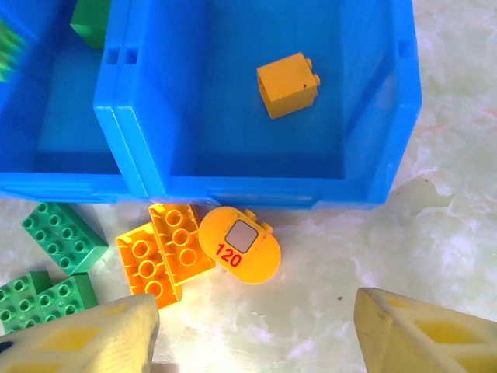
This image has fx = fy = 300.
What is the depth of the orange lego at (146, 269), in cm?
23.0
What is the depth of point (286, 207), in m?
0.22
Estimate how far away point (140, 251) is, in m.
0.23
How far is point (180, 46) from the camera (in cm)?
21.9
